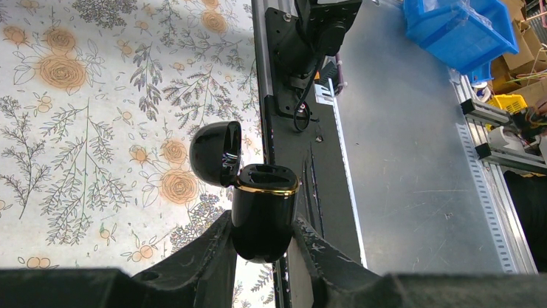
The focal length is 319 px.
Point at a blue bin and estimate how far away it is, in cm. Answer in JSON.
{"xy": [462, 28], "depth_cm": 65.5}
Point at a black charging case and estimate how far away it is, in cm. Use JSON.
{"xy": [263, 212], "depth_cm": 10.1}
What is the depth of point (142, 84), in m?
0.372
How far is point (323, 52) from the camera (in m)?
0.408
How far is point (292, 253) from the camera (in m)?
0.113
